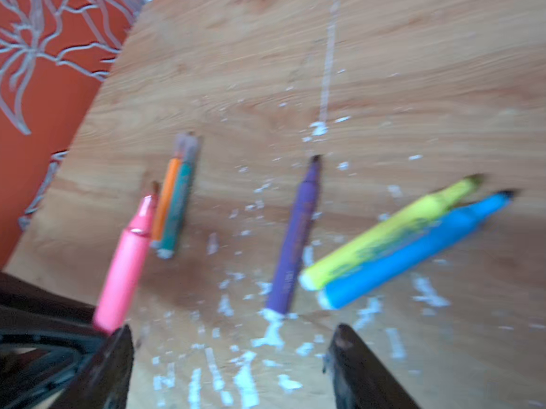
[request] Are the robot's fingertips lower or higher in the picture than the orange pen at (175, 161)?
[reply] Lower
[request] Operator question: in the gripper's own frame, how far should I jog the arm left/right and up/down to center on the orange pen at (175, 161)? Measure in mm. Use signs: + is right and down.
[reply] (-64, 81)
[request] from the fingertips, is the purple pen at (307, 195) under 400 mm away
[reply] Yes
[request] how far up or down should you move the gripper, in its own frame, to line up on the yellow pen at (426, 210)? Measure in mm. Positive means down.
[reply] 22
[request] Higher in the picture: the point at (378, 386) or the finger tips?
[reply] The finger tips
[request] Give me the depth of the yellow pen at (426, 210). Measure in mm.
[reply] 189
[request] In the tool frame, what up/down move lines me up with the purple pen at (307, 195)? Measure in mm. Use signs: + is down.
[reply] 45
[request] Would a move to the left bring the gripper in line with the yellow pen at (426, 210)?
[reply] No
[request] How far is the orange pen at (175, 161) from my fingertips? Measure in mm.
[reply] 292
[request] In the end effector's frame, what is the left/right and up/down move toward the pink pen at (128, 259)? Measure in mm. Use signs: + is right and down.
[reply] (-50, 24)
